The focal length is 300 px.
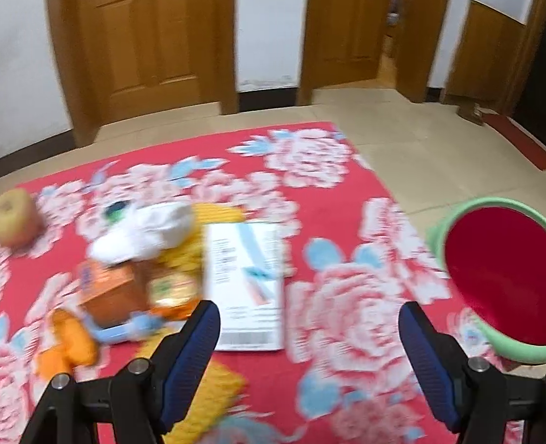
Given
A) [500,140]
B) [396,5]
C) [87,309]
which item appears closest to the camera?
[87,309]

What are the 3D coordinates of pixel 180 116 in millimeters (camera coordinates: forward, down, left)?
(1627, -609, 553)

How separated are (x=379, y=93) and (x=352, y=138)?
0.77 metres

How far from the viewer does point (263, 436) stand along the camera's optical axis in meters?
0.16

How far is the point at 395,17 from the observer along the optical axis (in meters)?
2.38

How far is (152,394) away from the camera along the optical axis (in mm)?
68

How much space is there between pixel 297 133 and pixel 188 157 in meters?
0.16

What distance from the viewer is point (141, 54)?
4.581ft

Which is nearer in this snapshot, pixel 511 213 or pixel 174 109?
pixel 511 213

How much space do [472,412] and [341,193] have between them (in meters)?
0.29

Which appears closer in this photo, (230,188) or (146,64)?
(230,188)

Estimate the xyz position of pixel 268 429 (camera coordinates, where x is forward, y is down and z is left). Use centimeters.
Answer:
(16.6, 13.7, 0.8)

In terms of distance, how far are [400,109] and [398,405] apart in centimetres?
196.0

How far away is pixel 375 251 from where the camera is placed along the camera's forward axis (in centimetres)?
27.1

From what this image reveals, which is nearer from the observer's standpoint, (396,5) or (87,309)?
(87,309)

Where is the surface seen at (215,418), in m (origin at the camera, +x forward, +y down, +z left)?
(0.165, 0.128, 0.042)

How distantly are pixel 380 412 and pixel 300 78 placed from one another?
170.6 centimetres

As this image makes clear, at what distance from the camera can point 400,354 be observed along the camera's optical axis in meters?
0.20

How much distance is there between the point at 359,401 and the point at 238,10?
1.58 meters

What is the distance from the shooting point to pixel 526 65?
1.55 metres

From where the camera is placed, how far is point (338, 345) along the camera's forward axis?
20.9 centimetres

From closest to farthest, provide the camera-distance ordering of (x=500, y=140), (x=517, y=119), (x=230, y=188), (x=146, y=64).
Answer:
(x=230, y=188), (x=146, y=64), (x=500, y=140), (x=517, y=119)

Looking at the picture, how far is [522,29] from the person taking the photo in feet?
4.50
